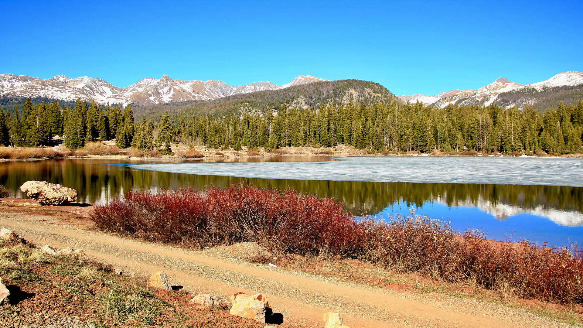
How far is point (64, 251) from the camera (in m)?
7.523
